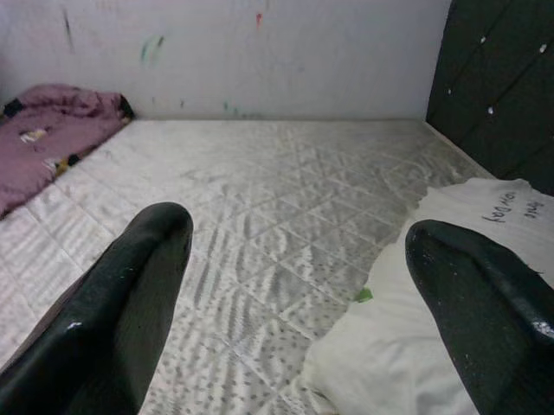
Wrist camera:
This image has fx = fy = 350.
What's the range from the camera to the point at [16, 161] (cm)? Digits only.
103.5
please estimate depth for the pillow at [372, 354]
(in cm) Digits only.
38.9
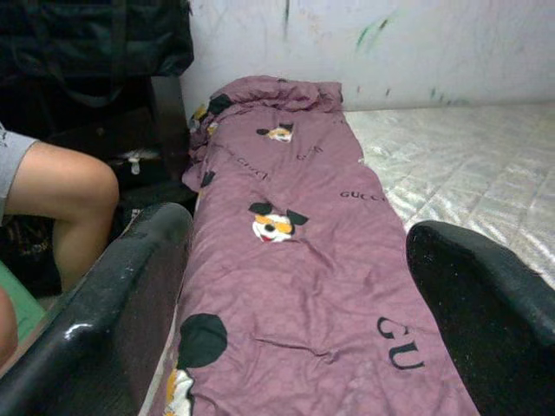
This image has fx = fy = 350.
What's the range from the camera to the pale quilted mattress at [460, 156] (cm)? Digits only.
100.4
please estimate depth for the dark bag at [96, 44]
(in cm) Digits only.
79.9
